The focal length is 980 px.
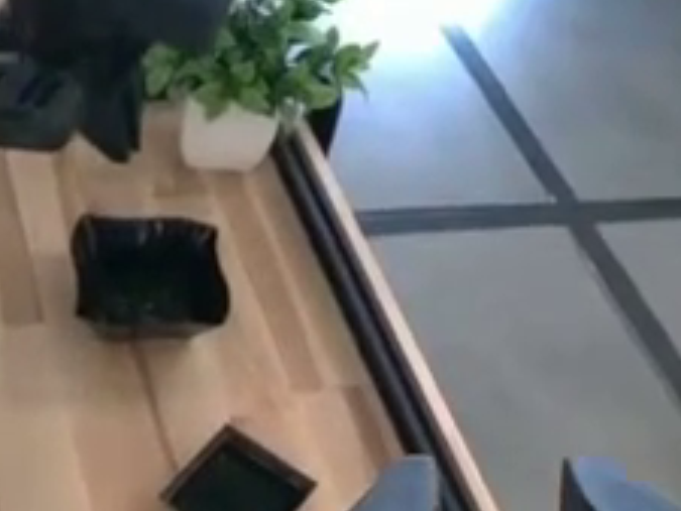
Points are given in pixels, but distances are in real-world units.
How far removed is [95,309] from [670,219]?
6.634 feet

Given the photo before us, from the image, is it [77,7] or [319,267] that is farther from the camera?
[319,267]

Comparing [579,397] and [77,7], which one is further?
[579,397]

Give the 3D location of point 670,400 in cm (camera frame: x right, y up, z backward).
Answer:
(66.8, -29.3, -192.6)

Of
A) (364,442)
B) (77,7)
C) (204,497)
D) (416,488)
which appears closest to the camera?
(416,488)

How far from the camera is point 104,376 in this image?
57.8 centimetres

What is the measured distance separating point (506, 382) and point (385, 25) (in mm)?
1186

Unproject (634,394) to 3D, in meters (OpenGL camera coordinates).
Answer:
(0.586, -0.277, -1.908)

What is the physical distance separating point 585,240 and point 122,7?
186.0cm

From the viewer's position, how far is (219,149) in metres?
0.707

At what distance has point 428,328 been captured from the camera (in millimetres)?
1890

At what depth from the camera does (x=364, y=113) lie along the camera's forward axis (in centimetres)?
234.0

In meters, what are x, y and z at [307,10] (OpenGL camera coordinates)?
(-0.020, 0.159, -0.665)

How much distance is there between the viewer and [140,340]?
1.979 feet

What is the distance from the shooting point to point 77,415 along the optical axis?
0.555 metres

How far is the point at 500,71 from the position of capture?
2.654 meters

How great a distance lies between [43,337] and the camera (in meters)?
0.588

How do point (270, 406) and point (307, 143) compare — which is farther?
point (307, 143)

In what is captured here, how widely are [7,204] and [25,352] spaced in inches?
4.82

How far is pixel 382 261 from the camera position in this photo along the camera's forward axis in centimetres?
199.2

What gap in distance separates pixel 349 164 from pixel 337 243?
4.983 ft

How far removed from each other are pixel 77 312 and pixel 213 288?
79 millimetres

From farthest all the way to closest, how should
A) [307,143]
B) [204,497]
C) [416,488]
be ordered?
[307,143]
[204,497]
[416,488]
